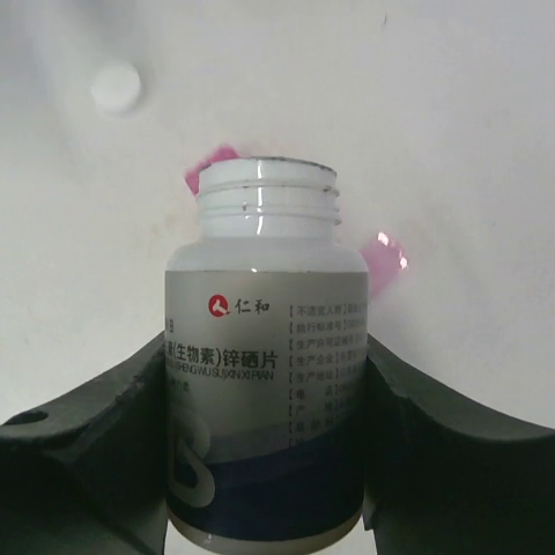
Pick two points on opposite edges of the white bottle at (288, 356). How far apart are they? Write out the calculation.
Actual span ≈ 4.6 cm
Edges: (167, 356), (364, 356)
Apparent span = 364 − 167 = 197 px
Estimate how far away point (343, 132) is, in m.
0.323
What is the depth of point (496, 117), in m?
0.314
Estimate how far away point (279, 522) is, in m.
0.091
